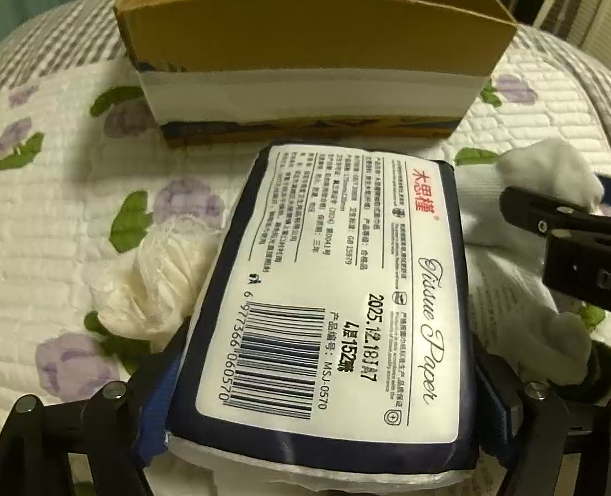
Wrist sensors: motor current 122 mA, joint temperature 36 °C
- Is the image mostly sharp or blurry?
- Sharp
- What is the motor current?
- 122 mA
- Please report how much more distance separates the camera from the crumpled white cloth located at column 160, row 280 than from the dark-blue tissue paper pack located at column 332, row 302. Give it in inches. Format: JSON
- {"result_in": 1.1}
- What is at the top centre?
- It is an open cardboard box with brown and white sides.
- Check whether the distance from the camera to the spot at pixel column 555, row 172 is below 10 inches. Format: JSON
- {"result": true}
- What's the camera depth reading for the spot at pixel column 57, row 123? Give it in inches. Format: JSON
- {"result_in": 8.0}
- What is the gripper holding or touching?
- The gripper is holding a white and dark-blue pack of tissue paper.
